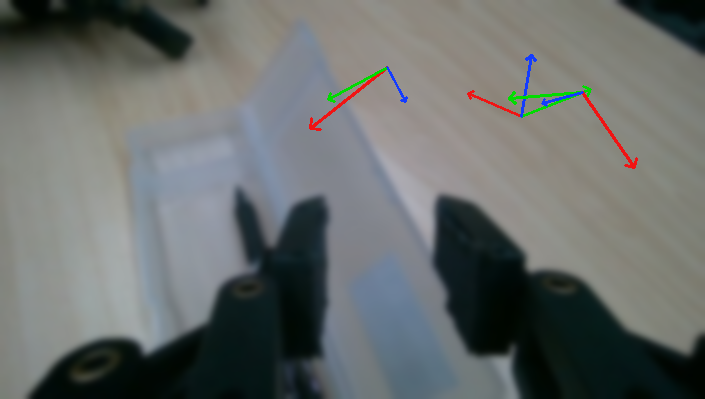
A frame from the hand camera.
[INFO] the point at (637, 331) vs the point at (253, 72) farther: The point at (253, 72).
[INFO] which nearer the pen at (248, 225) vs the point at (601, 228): The pen at (248, 225).
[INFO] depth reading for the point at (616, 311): 0.208m.
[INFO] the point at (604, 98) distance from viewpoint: 0.310m.
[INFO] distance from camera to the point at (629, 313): 0.208m.
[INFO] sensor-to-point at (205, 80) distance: 0.280m.
